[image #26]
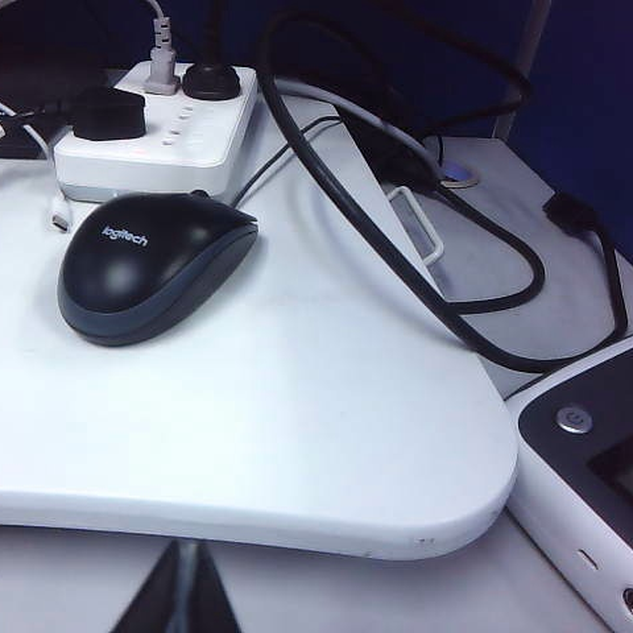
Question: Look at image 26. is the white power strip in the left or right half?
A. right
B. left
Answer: B. left

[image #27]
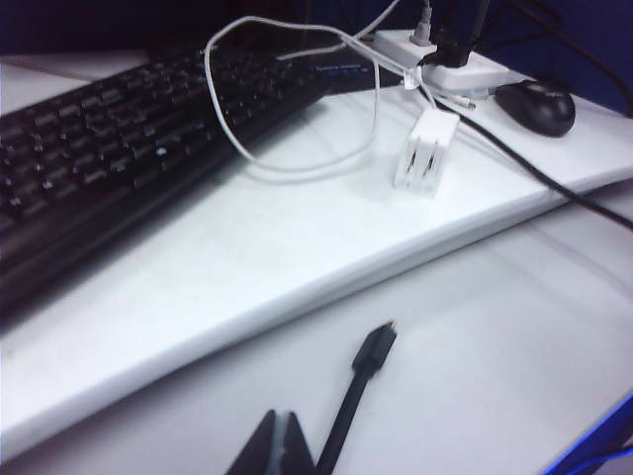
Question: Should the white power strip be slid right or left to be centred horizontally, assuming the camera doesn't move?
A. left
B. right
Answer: A. left

